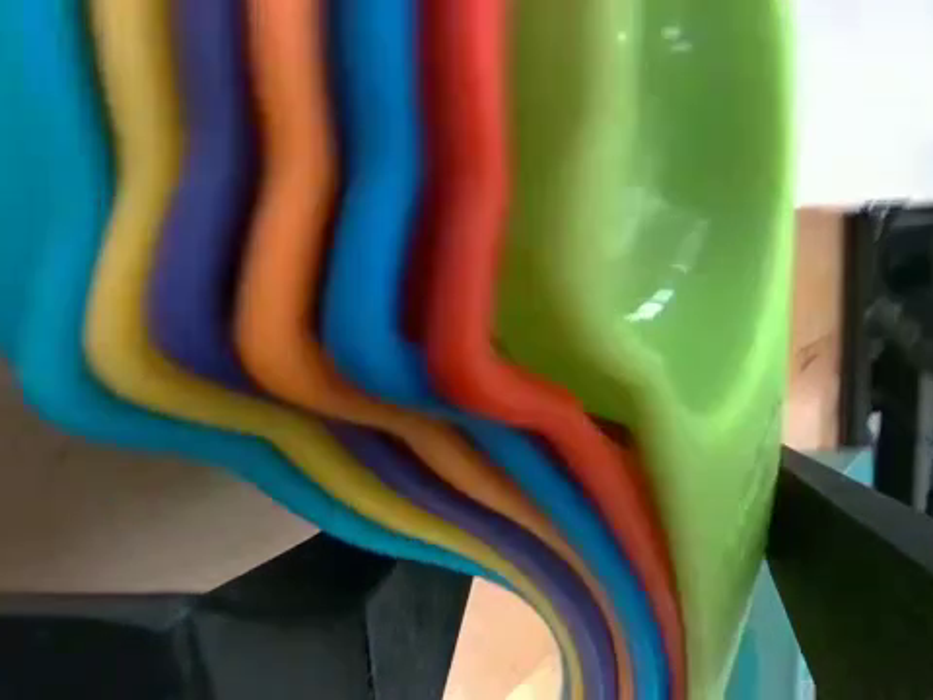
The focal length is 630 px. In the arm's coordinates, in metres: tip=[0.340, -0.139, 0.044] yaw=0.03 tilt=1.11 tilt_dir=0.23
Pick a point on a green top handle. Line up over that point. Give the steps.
Green top handle: at (737, 438)
Spot straight below the gripper: (412, 434)
Offset right in the image ≈ -0.025 m (measured parallel to the ground, though from here the point appears right of the landing spot)
Offset up in the image ≈ 0.015 m
Image right, in the arm's axes = (cos(yaw), sin(yaw)) = (cos(0.03), sin(0.03)) = (1.000, 0.030)
Image up, in the arm's axes = (-sin(yaw), cos(yaw)) = (-0.030, 1.000)
Move = offset right × image right + offset up × image up = -0.025 × (1.000, 0.030) + 0.015 × (-0.030, 1.000) = (-0.025, 0.014) m
New position = tip + move = (0.340, -0.139) + (-0.025, 0.014) = (0.315, -0.125) m
Distance to move = √((-0.025)² + 0.014²) = 0.029 m
Lined up to begin with (within 0.02 m)? 0.029 ≥ 0.02, so no
